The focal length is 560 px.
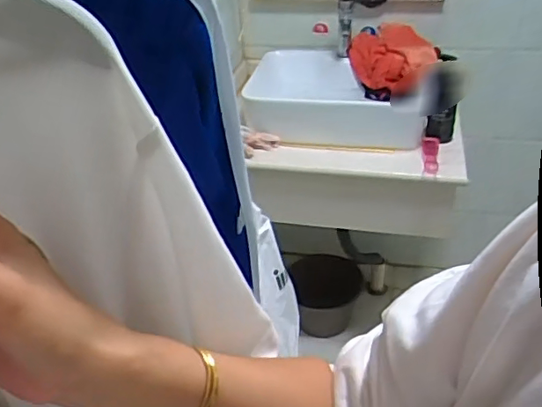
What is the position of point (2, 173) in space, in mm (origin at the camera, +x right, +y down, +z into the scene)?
(-129, -15, 269)

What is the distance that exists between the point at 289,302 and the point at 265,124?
644 mm

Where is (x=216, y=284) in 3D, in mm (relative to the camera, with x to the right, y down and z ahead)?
(-33, 49, 334)

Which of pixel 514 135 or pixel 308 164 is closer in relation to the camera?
pixel 308 164

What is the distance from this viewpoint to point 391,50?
168.6cm

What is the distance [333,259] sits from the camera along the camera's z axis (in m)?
2.112

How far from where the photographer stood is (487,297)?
284 mm

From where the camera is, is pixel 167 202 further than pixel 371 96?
No

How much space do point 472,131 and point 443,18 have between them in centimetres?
37.4

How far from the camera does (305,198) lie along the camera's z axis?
58.33 inches

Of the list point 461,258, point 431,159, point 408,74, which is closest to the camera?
point 431,159

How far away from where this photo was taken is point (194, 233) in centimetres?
31.0

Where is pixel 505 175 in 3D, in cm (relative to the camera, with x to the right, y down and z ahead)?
(80.1, -9.5, 191.4)

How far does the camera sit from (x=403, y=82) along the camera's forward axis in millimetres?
1645

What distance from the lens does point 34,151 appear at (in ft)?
0.873

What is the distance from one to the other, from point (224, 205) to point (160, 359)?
206 mm

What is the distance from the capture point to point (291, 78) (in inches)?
66.02

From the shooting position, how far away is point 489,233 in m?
1.990

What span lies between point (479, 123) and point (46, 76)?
1.774 meters

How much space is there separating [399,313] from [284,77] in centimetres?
142.2

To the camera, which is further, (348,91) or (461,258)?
(461,258)

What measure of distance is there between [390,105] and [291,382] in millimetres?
1387

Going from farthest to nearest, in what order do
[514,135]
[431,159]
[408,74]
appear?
1. [514,135]
2. [408,74]
3. [431,159]
